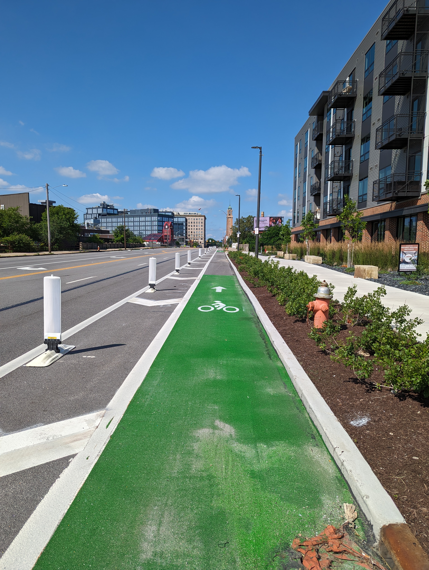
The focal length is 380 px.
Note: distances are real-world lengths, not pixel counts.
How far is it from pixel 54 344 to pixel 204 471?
3553 mm

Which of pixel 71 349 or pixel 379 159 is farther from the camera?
pixel 379 159

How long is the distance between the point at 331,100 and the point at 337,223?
1260 centimetres

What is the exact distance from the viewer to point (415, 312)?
331 inches

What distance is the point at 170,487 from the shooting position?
2711 mm

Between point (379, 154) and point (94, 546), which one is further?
point (379, 154)

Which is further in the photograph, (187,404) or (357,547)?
(187,404)

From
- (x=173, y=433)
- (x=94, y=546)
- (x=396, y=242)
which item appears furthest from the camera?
(x=396, y=242)

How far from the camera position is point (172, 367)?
17.2 ft

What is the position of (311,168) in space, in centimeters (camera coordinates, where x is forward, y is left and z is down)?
(5084, -1316, -1575)

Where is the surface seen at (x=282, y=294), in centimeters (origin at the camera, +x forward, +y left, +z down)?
(924, -169, 22)

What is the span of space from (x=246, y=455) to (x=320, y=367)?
2.30 meters

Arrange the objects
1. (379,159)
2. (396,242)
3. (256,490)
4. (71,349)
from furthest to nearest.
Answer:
(379,159) → (396,242) → (71,349) → (256,490)

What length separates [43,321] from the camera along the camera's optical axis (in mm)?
7898

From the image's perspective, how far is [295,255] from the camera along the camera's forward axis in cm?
3412

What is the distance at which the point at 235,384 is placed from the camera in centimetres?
468

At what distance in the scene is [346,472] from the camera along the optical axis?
2.83 meters

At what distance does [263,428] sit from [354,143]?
36.9 metres

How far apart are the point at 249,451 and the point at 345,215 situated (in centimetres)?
2170

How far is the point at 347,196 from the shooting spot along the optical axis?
33.5m

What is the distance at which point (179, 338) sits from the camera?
6848 mm

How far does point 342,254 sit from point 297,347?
20476 millimetres

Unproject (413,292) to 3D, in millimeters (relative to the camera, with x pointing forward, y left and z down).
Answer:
(11914, -6314, 237)
